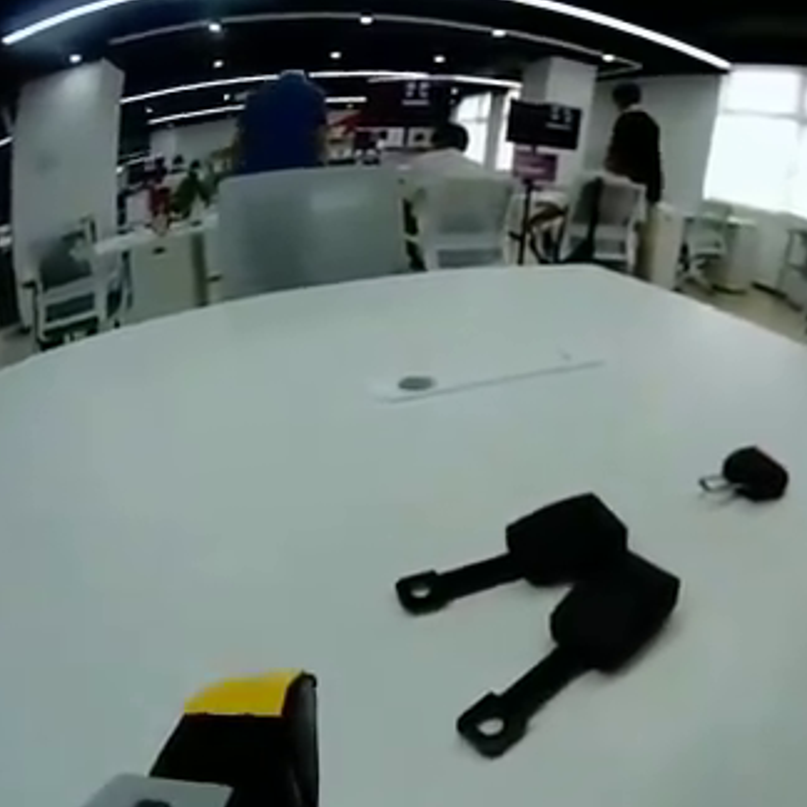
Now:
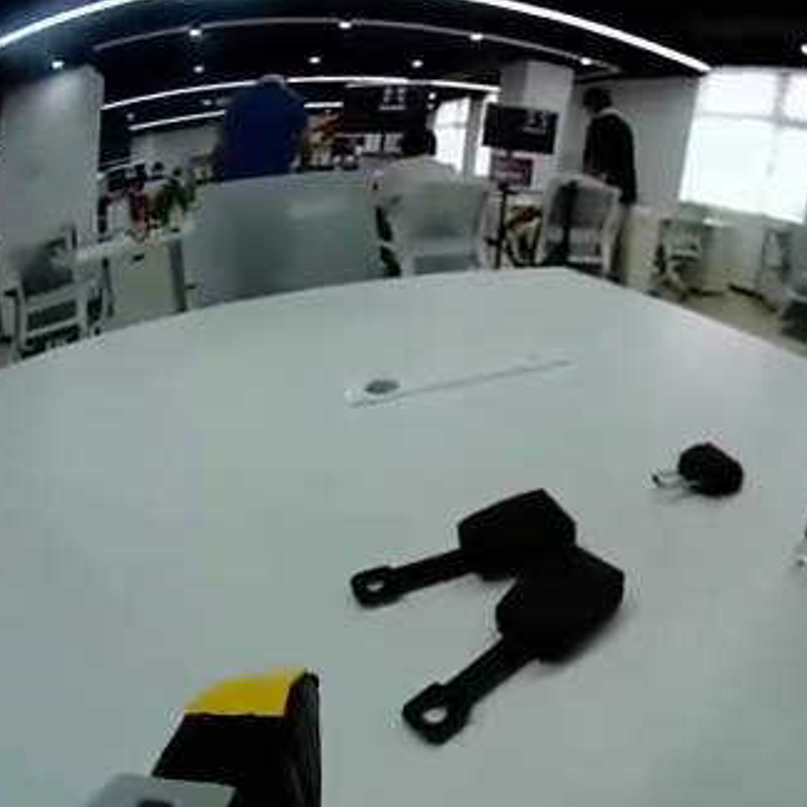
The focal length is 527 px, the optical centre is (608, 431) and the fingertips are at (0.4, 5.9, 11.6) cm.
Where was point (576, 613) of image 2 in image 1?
[631, 621]
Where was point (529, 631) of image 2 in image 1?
[584, 639]
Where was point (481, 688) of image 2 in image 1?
[537, 698]
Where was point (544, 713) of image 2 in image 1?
[599, 723]
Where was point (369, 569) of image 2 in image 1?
[415, 573]
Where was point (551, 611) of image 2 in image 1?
[606, 619]
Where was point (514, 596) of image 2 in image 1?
[569, 603]
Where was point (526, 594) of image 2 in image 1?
[581, 601]
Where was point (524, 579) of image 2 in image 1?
[579, 585]
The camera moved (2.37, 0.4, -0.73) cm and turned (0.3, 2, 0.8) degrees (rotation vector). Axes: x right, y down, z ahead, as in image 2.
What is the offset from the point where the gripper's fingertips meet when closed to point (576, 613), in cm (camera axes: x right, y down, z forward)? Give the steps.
In image 1: (631, 621)
Lens distortion: too large to triangulate
Estimated depth ~ 29.0 cm
Right of the camera ~ -1.8 cm
Down from the camera ~ 10.5 cm
From the fingertips = (right, down, depth) - fingertips = (-1.8, 10.5, 29.0) - (0.4, 5.9, 11.6) = (-2.2, 4.6, 17.4) cm
If I closed now, would that point be between the fingertips? no
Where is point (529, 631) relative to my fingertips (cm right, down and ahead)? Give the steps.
In image 1: (584, 639)
Lens distortion: too large to triangulate
Estimated depth ~ 27.7 cm
Right of the camera ~ -4.4 cm
Down from the camera ~ 11.2 cm
From the fingertips = (right, down, depth) - fingertips = (-4.4, 11.2, 27.7) - (0.4, 5.9, 11.6) = (-4.8, 5.3, 16.1) cm
If I closed now, would that point be between the fingertips? no
